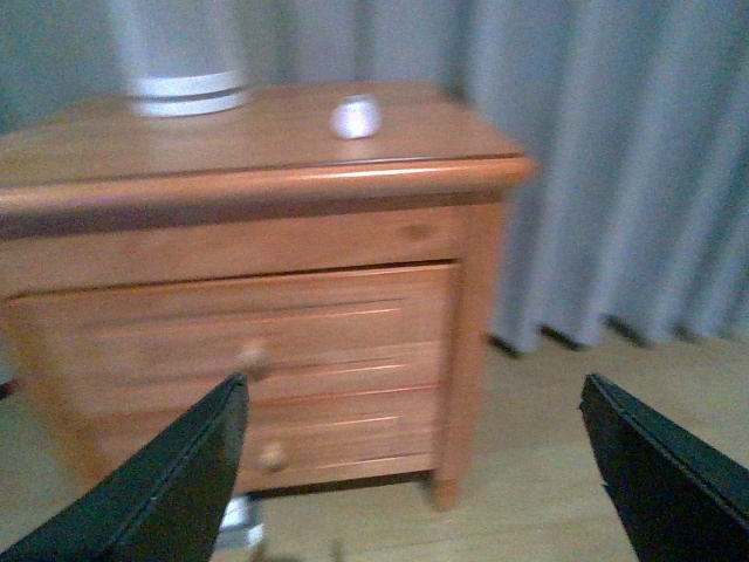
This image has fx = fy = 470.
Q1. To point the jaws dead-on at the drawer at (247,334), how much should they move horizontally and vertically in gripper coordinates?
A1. The gripper should go 129 millimeters left and 190 millimeters down.

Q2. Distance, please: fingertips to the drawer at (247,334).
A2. Estimated at 364 millimeters.

